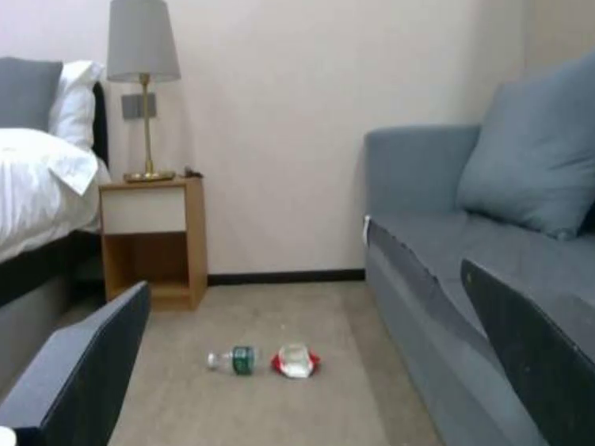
the point at (345, 79) depth (metres): 1.95
the point at (168, 219) depth (from camera) (metres): 1.67
the point at (553, 88)/the point at (389, 119) closer to camera: point at (553, 88)
the point at (360, 150) observed depth (metres): 1.99
